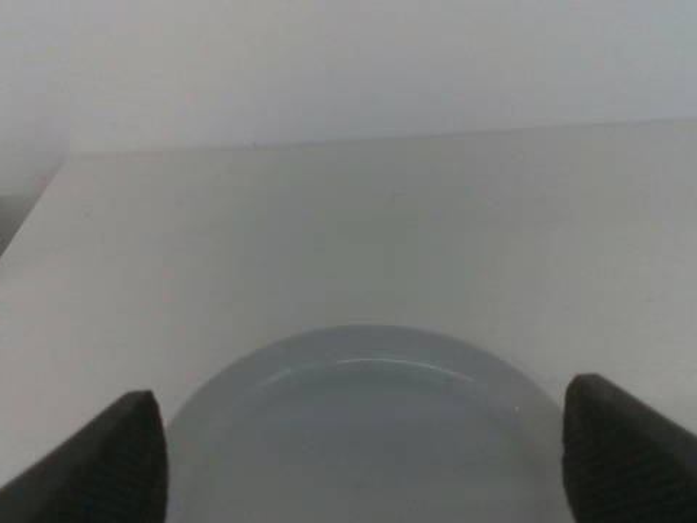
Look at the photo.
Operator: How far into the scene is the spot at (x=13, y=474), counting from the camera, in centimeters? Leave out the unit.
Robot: 29.9
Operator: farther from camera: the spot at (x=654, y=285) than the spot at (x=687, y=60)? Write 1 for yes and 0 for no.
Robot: 0
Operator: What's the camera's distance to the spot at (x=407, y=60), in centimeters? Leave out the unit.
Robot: 58.4
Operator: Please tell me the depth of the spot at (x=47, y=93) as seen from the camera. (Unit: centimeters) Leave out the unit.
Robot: 58.4
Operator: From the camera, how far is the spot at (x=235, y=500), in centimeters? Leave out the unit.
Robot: 28.0
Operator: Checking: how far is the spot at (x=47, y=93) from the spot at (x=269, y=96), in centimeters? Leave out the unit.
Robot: 19.4
